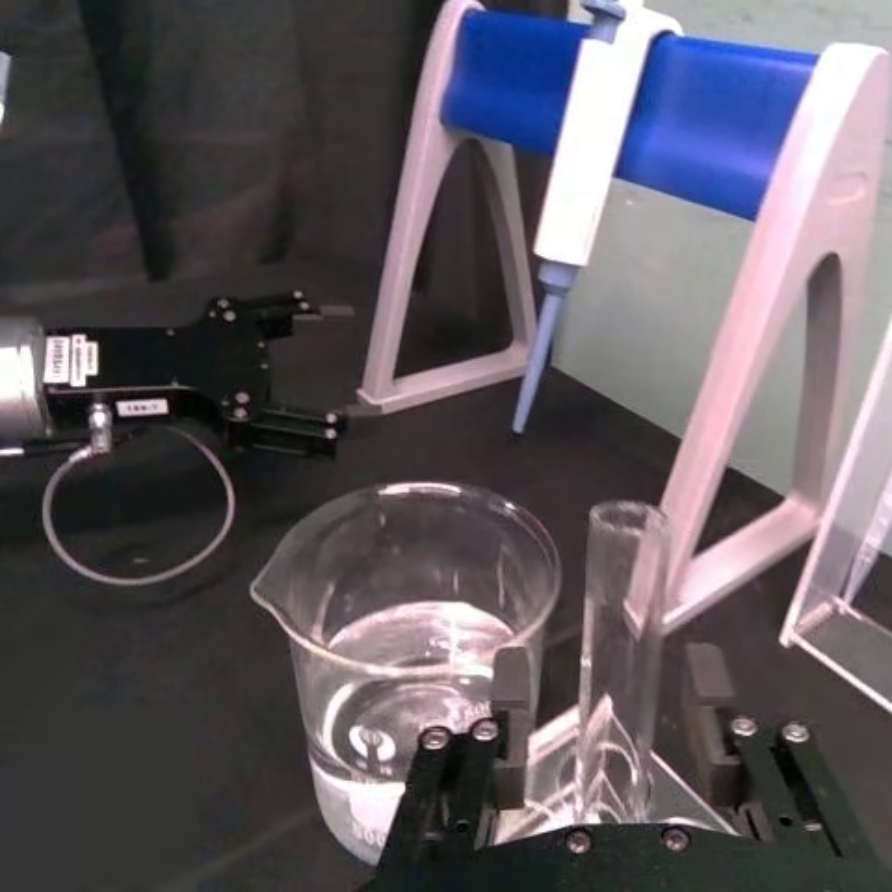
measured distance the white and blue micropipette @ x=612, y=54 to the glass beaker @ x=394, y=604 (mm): 264
